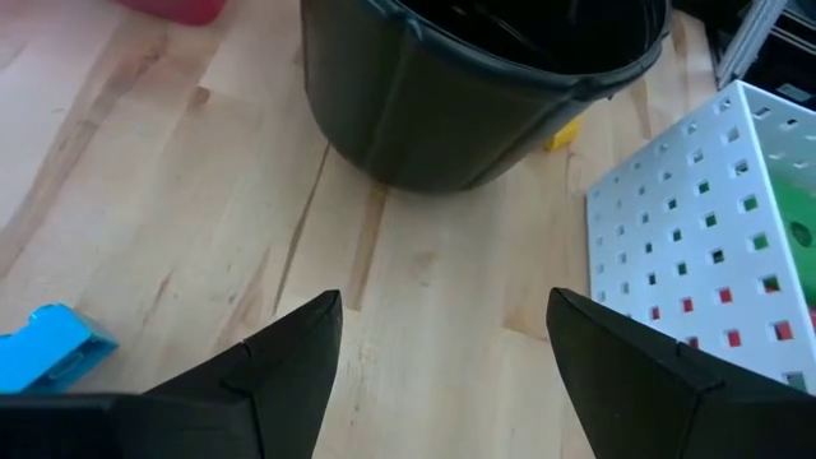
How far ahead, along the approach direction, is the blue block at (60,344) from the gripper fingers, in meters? I'd say 0.036m.
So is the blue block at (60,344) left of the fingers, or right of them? My answer: left.
